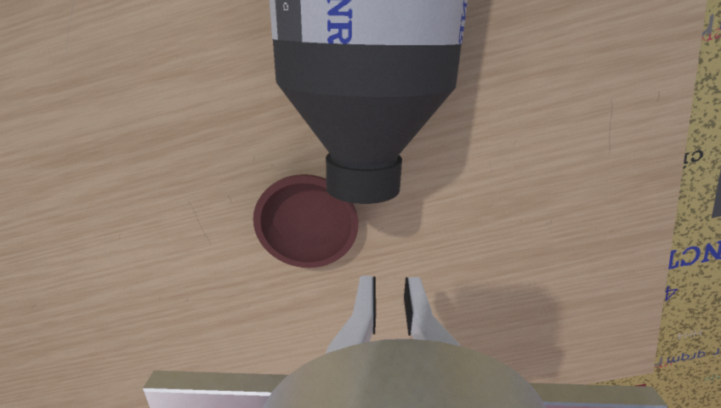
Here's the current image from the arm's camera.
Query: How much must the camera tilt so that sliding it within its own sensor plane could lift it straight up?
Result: 64°
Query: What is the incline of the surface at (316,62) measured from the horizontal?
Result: 26°
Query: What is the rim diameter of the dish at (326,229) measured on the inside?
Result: 0.045 meters
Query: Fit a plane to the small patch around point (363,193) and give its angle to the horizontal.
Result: 1°
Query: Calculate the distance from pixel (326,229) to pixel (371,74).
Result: 0.106 meters
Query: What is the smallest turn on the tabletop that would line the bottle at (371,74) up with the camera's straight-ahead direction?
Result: 3°
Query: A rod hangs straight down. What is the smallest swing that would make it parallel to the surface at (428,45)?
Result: 58°
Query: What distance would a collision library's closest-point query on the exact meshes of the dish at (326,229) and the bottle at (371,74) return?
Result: 0.012 meters
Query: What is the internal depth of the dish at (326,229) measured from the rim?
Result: 0.009 meters
